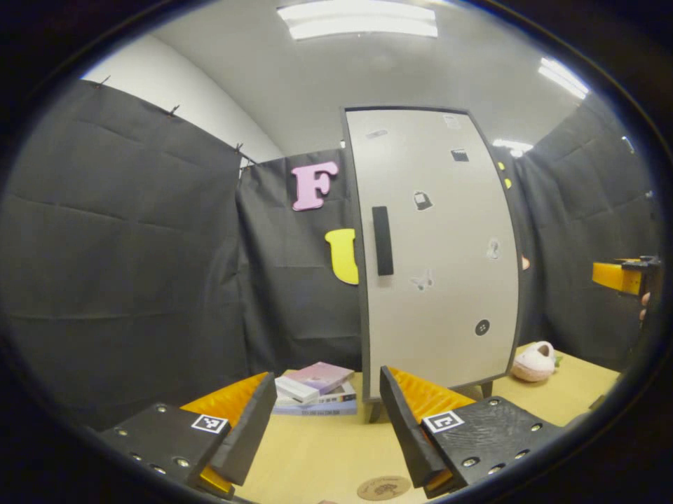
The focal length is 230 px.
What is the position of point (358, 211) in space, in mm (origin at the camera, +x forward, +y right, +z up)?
(468, 48, 99)

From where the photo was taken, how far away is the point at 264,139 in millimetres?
2596

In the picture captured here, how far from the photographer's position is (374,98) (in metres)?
2.11

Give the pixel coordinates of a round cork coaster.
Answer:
(383, 488)

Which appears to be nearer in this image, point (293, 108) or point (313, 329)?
point (313, 329)

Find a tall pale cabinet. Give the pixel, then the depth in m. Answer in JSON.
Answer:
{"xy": [436, 252], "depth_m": 0.437}

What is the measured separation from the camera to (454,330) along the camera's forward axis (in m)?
0.41

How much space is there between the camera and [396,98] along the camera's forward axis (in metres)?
2.08

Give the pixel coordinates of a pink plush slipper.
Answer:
(533, 361)

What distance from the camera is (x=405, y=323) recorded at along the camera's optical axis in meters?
0.43

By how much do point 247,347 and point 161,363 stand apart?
1.683 ft

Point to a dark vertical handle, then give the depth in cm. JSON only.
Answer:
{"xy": [383, 239], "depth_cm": 42.8}

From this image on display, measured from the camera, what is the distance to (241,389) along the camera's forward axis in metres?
0.10

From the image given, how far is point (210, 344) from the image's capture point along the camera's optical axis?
0.81 metres

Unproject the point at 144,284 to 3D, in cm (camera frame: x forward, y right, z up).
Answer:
(58.6, -69.6, -13.4)

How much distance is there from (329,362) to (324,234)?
0.75m

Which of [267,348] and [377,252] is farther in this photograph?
[267,348]

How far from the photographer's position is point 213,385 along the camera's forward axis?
0.72m

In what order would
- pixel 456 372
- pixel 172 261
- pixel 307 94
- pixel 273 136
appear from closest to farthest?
pixel 456 372, pixel 172 261, pixel 307 94, pixel 273 136

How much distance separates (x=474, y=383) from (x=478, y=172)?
0.59 meters

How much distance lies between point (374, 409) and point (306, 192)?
125.3cm
